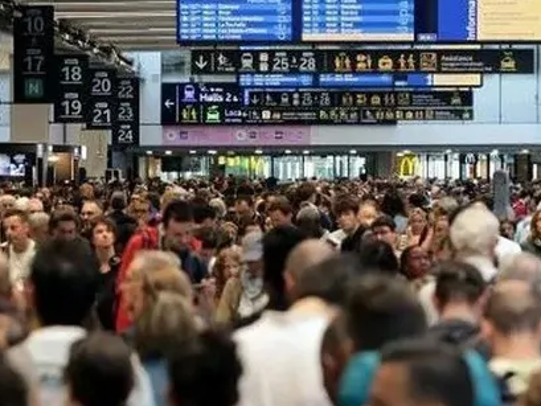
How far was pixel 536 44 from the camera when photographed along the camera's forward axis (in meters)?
30.1

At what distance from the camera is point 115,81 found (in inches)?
2301

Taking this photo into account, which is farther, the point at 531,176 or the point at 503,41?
the point at 531,176

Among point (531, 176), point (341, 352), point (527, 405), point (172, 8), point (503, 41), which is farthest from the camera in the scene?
point (531, 176)

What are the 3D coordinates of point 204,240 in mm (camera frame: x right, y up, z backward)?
(-437, -245, -16070)

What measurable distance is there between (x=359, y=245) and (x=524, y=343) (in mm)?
5810

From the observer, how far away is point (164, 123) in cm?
5506

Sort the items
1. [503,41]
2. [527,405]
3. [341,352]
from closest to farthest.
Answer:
[527,405], [341,352], [503,41]

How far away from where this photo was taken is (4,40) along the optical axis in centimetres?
6052

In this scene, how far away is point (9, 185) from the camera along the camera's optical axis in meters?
32.6

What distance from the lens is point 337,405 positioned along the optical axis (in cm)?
630

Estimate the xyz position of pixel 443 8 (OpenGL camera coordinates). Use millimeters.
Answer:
(2042, 2292, -28438)

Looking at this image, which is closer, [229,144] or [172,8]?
[172,8]

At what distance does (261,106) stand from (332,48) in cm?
2228

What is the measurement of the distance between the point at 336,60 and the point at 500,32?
6884 millimetres

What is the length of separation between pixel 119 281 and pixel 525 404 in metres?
7.41

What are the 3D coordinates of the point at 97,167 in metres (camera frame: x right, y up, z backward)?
(-5.20, 1.07, -72.85)

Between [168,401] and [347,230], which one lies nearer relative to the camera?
[168,401]

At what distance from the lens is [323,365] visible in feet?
21.9

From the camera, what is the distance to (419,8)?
2849 centimetres

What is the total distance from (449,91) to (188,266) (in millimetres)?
39271

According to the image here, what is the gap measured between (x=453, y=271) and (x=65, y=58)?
4275cm

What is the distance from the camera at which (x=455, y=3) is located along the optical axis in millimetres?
28385
